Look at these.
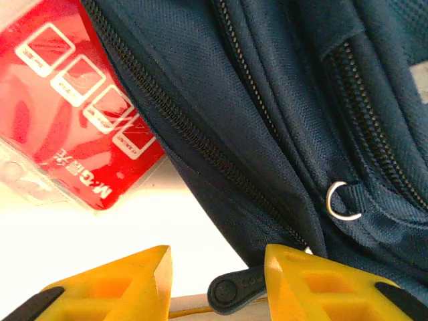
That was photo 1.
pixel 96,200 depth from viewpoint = 0.120 m.
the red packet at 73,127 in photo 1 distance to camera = 0.114 m.
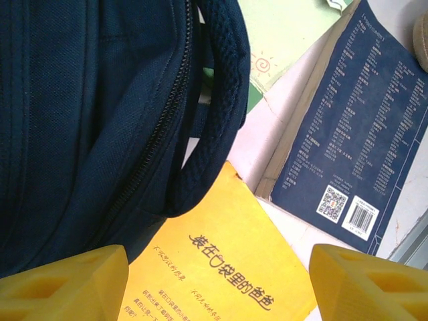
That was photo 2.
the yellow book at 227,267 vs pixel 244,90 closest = Pixel 244,90.
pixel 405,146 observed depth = 0.242 m.
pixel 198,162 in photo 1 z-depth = 0.089 m.
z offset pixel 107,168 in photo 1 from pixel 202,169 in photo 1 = 0.029 m.
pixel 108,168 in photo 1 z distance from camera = 0.119 m.
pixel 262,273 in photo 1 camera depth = 0.090 m.
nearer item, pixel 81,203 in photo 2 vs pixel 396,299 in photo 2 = Pixel 396,299 in photo 2.
